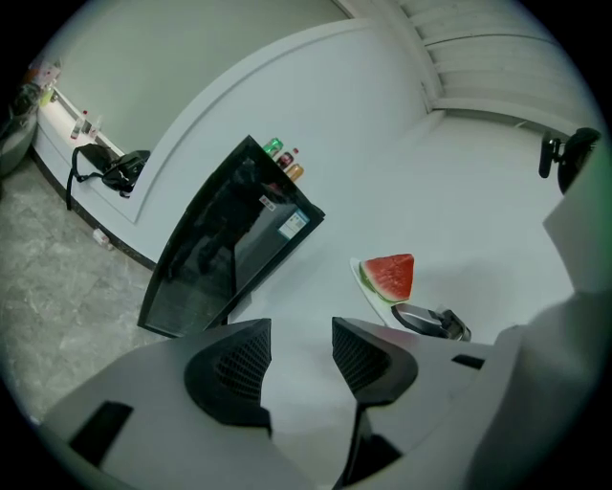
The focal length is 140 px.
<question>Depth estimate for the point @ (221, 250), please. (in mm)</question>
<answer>481 mm</answer>
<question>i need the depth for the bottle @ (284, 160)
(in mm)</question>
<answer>622 mm</answer>
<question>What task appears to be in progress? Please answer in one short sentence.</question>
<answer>The open gripper appears to be positioned over a table of objects, but the specific task is not clear.</answer>
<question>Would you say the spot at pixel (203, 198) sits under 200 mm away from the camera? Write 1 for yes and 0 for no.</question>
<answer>0</answer>
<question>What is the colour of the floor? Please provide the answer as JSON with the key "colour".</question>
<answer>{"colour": "grey"}</answer>
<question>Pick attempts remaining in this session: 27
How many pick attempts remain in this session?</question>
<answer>27 pick attempts</answer>
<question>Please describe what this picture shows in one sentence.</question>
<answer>A wide-angle view from behind a gripper shows a white table holding a black monitor, a slice of watermelon on a white plate and several small bottles, with a grey floor and a black bag in the background.</answer>
